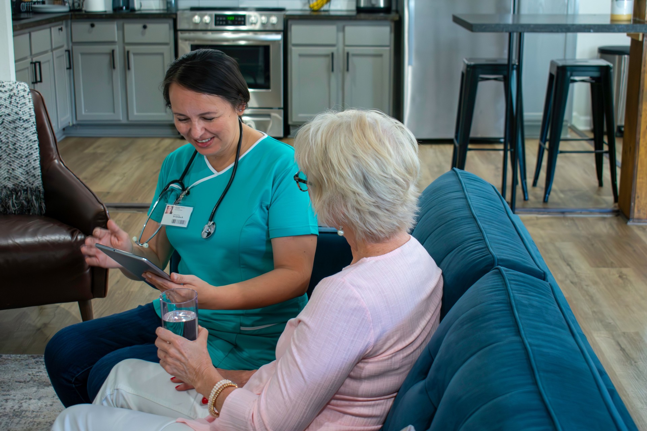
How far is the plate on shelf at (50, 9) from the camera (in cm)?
505.1
